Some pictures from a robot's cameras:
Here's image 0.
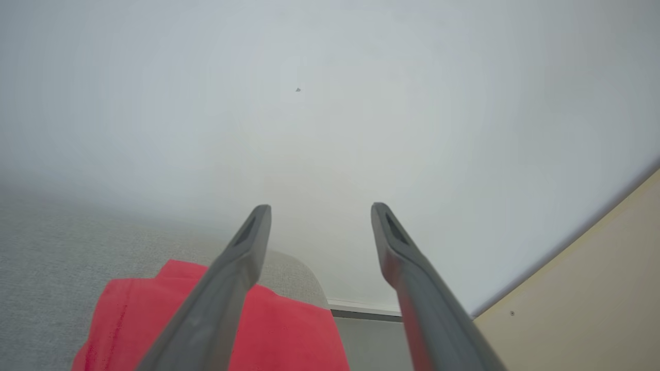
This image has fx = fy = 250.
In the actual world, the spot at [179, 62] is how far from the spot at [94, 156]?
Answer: 0.192 m
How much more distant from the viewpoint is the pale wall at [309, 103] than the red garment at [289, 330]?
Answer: 0.119 m
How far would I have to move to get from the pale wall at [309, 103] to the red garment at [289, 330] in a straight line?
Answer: 0.295 m
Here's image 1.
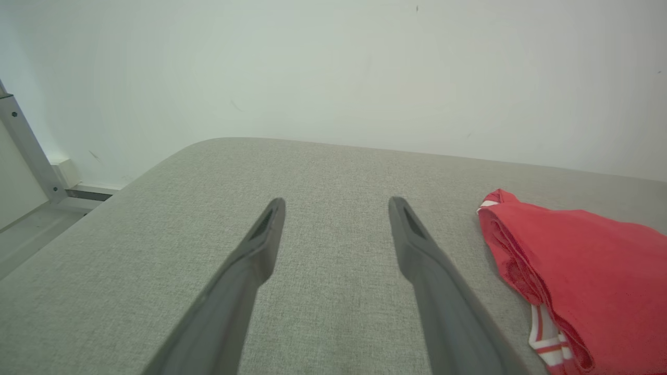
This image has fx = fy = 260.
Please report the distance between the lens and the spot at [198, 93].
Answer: 0.612 m
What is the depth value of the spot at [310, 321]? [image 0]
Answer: 0.272 m
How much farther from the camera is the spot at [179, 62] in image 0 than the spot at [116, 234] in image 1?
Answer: 0.055 m
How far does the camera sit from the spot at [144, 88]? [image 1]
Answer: 0.614 m
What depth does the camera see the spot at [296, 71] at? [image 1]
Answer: 0.571 m
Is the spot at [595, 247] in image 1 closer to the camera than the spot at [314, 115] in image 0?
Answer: yes
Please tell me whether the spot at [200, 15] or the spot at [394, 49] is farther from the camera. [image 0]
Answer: the spot at [394, 49]
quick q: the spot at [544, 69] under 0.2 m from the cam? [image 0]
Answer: no
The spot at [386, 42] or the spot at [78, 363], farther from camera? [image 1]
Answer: the spot at [386, 42]
